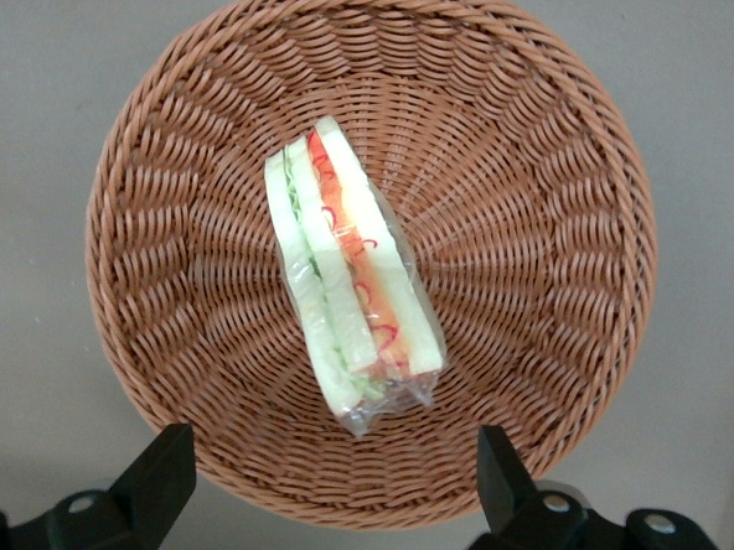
Work out how far the surface at 331,217 is from the camera's viewpoint.
a) 8.5 in b) 13.6 in
a) 8.5 in
Estimate how far from the lens the surface at 388,326 is.
a) 7.3 in b) 4.1 in
a) 7.3 in
How far does the surface at 202,410 lie from the point of view of this shot?
a) 11.2 in b) 5.9 in
a) 11.2 in
In this picture, how far from the camera is the surface at 660,226?
a) 11.4 in b) 5.9 in
a) 11.4 in
Say the depth of the surface at 362,406.
a) 3.2 in b) 7.2 in c) 2.1 in d) 4.8 in
b) 7.2 in
Please tell me the depth of the surface at 714,307 as seen from the camera.
a) 2.7 in b) 7.2 in c) 4.4 in d) 11.7 in
d) 11.7 in
